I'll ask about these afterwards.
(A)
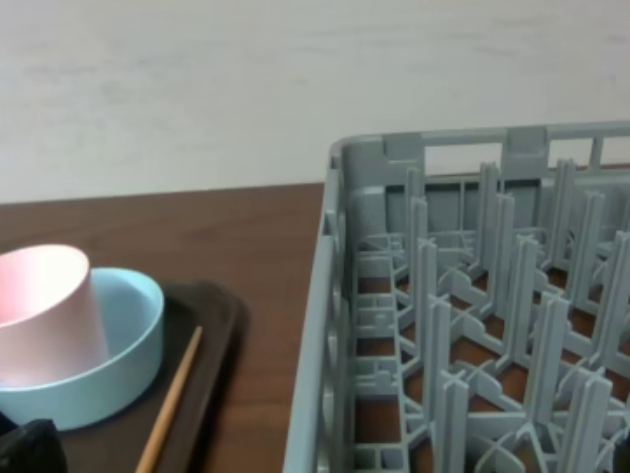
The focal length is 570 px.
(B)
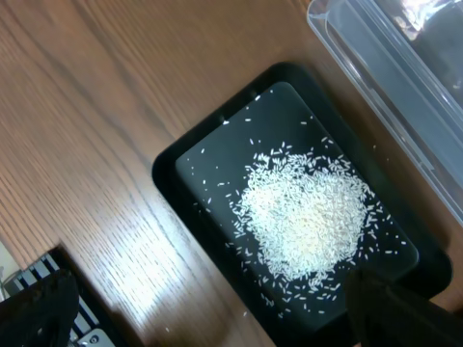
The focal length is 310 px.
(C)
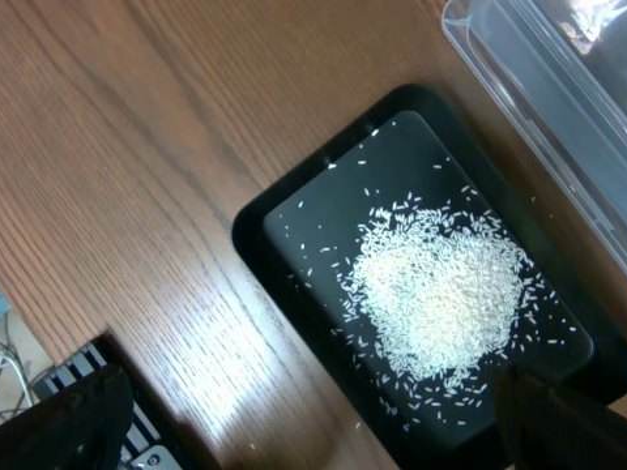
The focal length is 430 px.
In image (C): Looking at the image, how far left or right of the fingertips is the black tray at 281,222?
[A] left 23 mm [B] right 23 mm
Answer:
[A]
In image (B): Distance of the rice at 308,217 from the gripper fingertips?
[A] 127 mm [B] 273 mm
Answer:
[B]
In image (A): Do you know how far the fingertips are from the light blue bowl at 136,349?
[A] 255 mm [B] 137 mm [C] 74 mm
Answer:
[A]
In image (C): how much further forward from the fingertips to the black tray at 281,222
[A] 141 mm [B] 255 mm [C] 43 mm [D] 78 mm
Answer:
[B]
